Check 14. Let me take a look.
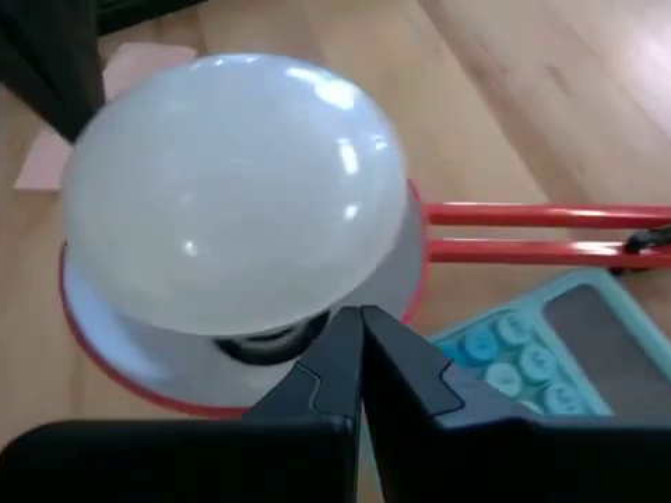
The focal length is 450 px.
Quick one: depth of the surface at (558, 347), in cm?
About 22.7 centimeters.
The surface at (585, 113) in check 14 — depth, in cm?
Roughly 31.4 centimeters from the viewpoint.
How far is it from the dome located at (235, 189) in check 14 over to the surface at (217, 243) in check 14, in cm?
About 1.3 centimeters, straight-line.
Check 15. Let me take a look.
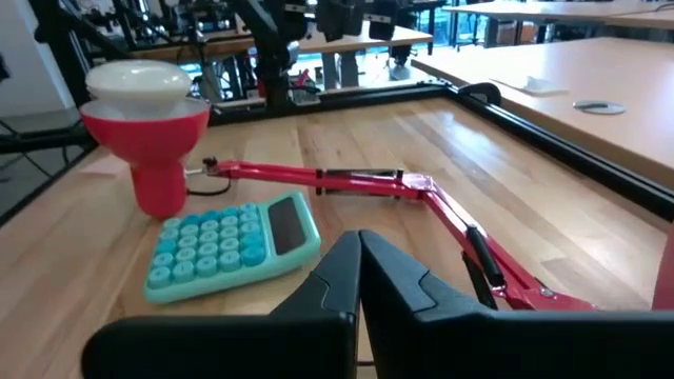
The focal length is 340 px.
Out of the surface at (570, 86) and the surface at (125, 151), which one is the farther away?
The surface at (570, 86) is farther.
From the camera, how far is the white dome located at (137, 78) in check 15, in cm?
Maybe 31.8 centimeters.
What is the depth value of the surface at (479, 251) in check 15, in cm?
I'd estimate 22.1 centimeters.
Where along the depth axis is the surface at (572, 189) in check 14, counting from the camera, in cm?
About 28.8 centimeters.
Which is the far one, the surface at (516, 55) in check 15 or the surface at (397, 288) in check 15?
I think the surface at (516, 55) in check 15.
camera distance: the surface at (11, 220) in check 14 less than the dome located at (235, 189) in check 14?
No.
